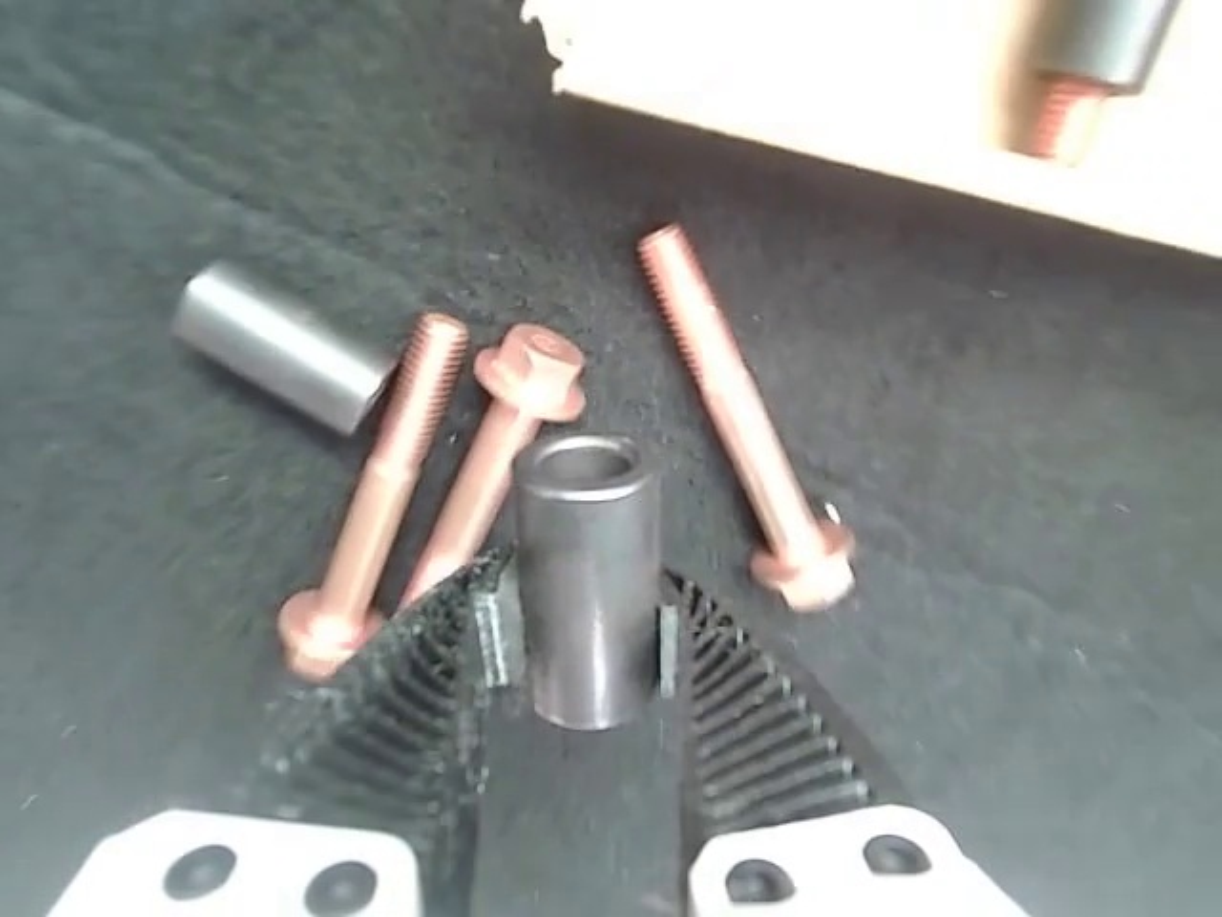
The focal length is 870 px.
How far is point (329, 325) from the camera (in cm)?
15.8
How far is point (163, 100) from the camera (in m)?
0.154
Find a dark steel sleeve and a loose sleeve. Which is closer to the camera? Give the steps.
Dark steel sleeve: pixel (583, 575), depth ≈ 11.8 cm
Loose sleeve: pixel (277, 344), depth ≈ 15.3 cm
Depths: 11.8 < 15.3
Closer: dark steel sleeve
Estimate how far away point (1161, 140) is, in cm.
15.2
